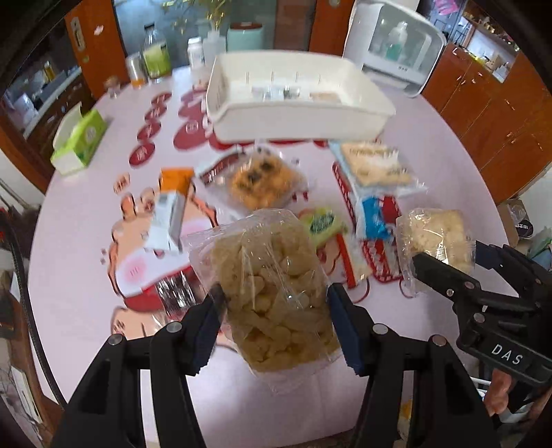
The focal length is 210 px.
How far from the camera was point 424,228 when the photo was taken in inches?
4.73

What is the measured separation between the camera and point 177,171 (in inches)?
10.97

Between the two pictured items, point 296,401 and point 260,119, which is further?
point 260,119

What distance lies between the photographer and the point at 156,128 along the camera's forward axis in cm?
33.9

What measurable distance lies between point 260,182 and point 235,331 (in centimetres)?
18.4

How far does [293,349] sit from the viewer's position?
95mm

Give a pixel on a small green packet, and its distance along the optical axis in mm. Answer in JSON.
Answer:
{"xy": [322, 224], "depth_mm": 259}

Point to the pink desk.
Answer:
[86,275]

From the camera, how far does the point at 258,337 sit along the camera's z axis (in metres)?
0.09

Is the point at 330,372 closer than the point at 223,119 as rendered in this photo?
Yes

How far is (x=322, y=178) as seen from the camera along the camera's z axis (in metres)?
0.31

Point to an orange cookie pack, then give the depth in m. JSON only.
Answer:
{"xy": [262, 182], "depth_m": 0.245}

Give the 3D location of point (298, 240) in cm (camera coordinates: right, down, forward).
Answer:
(1.2, 0.3, 10.0)

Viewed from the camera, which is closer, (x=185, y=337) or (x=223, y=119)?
(x=185, y=337)

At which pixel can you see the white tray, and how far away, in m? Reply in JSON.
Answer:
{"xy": [296, 120], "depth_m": 0.290}

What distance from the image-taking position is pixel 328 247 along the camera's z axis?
0.27 meters

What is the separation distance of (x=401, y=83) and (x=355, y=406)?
769mm

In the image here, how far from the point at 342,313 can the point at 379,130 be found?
0.35 m

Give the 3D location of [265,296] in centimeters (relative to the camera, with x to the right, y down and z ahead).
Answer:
(-0.4, 2.8, 9.2)

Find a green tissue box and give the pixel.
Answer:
(79, 141)

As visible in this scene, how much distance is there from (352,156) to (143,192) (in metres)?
0.33

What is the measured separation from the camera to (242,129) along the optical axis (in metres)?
0.30
